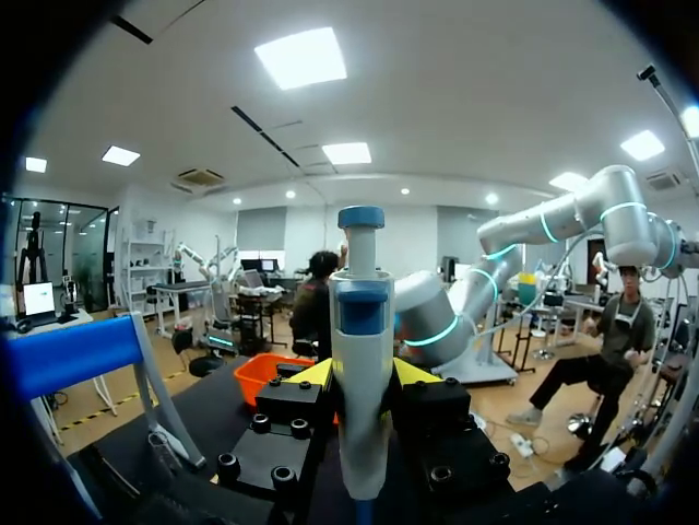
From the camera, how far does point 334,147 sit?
2702 millimetres

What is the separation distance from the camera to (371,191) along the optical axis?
14.673 feet

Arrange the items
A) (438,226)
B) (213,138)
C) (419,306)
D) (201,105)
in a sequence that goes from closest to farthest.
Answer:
(419,306) < (201,105) < (213,138) < (438,226)

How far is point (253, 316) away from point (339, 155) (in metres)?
2.464

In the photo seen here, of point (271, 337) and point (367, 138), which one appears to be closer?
point (367, 138)

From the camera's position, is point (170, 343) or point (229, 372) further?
point (170, 343)

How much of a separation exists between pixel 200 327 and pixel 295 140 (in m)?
2.843

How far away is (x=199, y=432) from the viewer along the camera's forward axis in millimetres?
305

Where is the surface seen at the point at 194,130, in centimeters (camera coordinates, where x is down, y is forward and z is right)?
(-164.5, 176.9, -190.8)

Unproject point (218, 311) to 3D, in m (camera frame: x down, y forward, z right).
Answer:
(0.468, 2.489, -1.771)

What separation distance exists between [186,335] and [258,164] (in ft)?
9.234

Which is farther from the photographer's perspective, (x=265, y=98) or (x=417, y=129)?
(x=417, y=129)

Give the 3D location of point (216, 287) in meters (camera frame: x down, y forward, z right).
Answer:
(0.167, 2.488, -1.790)

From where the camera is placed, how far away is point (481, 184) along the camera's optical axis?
11.311 ft

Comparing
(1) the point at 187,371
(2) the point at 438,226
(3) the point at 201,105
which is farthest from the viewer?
(2) the point at 438,226

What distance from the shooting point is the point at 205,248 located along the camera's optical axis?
15.590 ft

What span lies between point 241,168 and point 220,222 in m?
2.778

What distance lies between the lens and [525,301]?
6.685 ft

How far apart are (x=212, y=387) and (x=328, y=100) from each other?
2.314m

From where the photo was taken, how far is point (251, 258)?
566.6cm

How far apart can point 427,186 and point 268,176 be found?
290.4 cm

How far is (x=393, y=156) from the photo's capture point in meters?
3.040

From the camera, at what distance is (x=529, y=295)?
1982 mm
